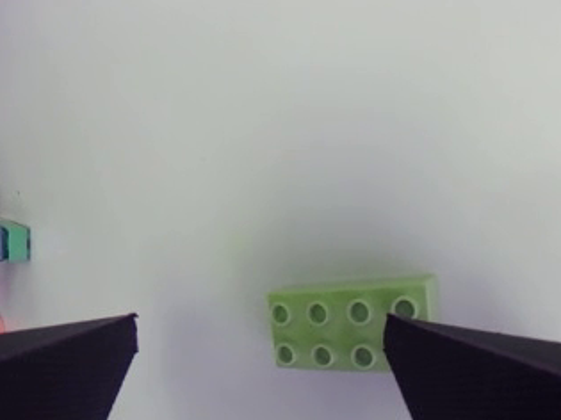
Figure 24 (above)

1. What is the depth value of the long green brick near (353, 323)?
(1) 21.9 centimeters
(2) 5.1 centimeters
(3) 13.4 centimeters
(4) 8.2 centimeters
(3) 13.4 centimeters
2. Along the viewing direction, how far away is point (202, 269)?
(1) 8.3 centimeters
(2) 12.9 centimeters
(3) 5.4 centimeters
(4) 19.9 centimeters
(4) 19.9 centimeters
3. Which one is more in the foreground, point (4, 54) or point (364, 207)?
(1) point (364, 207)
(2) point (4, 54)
(1) point (364, 207)
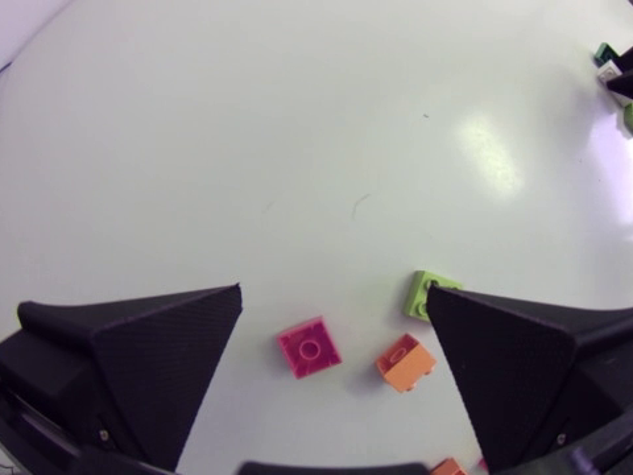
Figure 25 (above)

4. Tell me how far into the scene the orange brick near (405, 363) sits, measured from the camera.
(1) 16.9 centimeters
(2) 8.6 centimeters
(1) 16.9 centimeters
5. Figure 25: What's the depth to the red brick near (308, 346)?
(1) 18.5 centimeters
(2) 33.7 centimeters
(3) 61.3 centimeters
(1) 18.5 centimeters
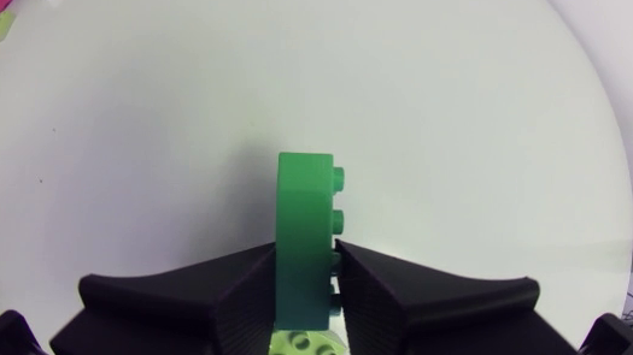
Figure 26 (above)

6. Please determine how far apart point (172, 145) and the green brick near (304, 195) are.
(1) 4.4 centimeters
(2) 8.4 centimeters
(2) 8.4 centimeters
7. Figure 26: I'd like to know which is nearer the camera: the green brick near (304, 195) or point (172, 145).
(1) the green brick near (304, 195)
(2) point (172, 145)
(1) the green brick near (304, 195)
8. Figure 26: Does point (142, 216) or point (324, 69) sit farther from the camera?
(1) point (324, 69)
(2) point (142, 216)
(1) point (324, 69)
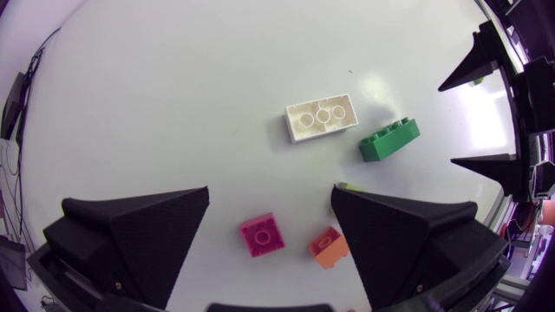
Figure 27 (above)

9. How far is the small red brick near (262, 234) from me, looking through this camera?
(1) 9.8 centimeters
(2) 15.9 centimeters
(2) 15.9 centimeters
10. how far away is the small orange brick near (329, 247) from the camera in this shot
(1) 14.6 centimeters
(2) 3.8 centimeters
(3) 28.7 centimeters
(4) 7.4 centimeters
(1) 14.6 centimeters
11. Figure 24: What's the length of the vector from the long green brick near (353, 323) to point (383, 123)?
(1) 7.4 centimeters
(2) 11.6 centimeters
(1) 7.4 centimeters
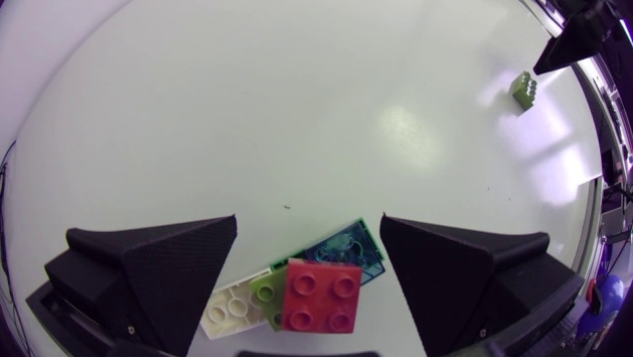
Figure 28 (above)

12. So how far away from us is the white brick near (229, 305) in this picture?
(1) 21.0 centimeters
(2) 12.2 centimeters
(2) 12.2 centimeters
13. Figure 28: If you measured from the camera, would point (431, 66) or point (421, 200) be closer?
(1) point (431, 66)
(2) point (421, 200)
(2) point (421, 200)
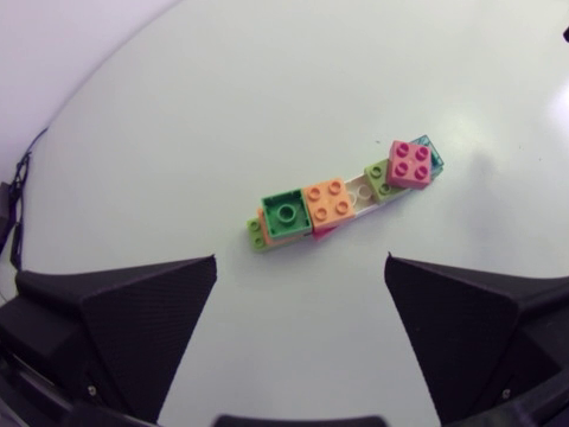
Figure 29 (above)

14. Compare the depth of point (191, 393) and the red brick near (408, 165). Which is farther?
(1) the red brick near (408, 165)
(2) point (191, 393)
(2) point (191, 393)
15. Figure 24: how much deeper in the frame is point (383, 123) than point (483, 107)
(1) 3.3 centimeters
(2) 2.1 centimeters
(2) 2.1 centimeters
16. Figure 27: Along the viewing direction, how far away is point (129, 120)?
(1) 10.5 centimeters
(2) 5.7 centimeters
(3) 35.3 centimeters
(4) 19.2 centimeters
(4) 19.2 centimeters
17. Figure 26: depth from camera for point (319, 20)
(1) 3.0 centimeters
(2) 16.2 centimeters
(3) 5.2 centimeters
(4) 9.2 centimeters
(2) 16.2 centimeters
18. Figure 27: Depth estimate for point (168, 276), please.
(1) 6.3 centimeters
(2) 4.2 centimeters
(1) 6.3 centimeters
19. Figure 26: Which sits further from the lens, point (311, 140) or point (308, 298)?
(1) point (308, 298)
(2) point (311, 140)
(2) point (311, 140)
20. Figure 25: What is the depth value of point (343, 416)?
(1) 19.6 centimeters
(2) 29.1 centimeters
(1) 19.6 centimeters
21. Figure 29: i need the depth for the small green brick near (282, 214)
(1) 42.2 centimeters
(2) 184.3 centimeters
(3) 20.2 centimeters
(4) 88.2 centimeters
(3) 20.2 centimeters
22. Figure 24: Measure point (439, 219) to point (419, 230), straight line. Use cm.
0.8 centimeters
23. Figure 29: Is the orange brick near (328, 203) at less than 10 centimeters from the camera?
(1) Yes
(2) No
(2) No
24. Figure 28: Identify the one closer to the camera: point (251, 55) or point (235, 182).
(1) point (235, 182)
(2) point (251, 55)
(1) point (235, 182)
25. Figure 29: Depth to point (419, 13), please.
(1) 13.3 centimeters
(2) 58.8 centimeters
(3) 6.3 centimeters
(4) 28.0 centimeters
(4) 28.0 centimeters
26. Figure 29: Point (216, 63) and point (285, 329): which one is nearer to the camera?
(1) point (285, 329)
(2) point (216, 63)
(1) point (285, 329)
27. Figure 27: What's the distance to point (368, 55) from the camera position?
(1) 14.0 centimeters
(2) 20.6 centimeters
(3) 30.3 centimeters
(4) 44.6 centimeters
(2) 20.6 centimeters
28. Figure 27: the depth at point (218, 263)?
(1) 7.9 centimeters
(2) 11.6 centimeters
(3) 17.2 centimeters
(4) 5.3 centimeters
(3) 17.2 centimeters
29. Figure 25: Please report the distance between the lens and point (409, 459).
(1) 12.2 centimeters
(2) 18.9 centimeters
(2) 18.9 centimeters
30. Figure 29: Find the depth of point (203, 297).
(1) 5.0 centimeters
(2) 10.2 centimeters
(2) 10.2 centimeters
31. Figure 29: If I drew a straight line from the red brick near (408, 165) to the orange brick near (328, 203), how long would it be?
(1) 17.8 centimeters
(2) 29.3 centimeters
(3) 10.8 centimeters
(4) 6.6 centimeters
(4) 6.6 centimeters
